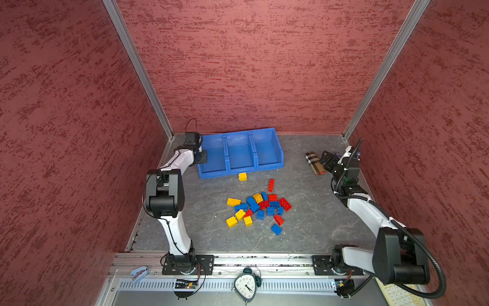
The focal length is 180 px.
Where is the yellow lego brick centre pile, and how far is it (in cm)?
(257, 197), 92.1 cm
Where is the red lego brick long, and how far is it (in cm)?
(283, 202), 92.1 cm
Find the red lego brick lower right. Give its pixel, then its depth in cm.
(278, 219), 86.4 cm
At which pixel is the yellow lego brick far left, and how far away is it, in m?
(232, 202), 0.925 m
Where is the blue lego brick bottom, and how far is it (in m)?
(275, 228), 0.861 m
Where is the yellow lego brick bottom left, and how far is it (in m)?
(232, 222), 0.852 m
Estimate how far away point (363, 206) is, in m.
0.556
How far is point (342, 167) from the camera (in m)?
0.677
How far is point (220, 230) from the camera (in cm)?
85.5
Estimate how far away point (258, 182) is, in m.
1.014
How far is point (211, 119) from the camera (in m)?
1.186
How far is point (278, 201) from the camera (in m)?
0.913
